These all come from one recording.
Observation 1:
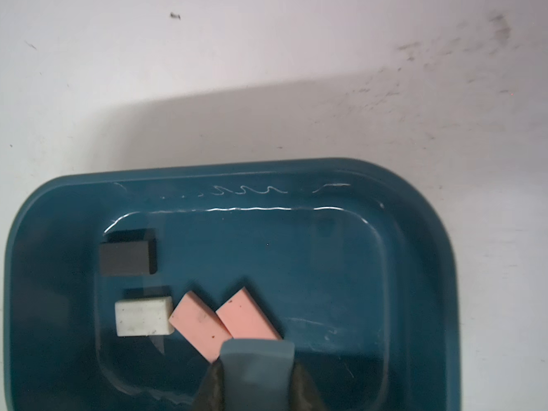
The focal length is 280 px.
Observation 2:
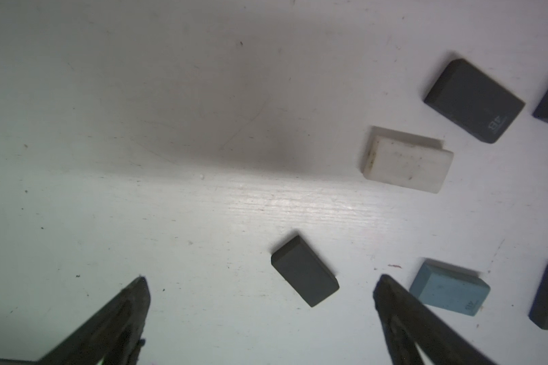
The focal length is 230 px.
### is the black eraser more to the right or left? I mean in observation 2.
Right.

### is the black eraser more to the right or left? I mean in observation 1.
Left.

